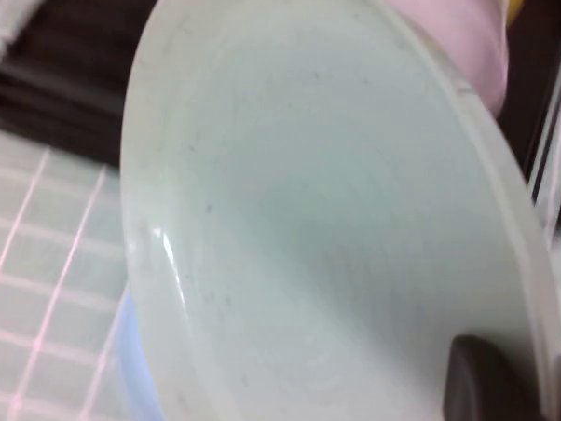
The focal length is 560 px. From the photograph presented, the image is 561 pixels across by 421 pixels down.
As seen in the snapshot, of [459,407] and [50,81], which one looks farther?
[50,81]

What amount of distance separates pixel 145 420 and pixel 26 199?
20.3cm

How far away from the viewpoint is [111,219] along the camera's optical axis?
0.453 meters

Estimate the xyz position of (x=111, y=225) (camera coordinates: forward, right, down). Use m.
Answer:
(0.451, -0.135, 0.012)

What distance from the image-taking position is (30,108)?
47.4 cm

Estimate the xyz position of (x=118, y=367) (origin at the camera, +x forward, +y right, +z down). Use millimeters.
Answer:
(408, -117, 114)

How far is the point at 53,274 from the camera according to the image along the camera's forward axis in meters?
0.438

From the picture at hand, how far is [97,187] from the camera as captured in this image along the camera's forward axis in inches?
18.20

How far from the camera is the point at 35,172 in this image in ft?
1.535

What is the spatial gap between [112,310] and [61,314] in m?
0.039

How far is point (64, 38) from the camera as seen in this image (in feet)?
1.647

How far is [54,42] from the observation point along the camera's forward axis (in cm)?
50.1

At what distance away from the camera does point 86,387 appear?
40.7 cm

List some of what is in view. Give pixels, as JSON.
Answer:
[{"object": "plate", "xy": [315, 243]}]

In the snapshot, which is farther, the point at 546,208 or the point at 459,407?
the point at 546,208

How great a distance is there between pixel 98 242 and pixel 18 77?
0.542ft

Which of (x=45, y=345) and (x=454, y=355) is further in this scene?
(x=45, y=345)

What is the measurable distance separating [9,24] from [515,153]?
44.9cm
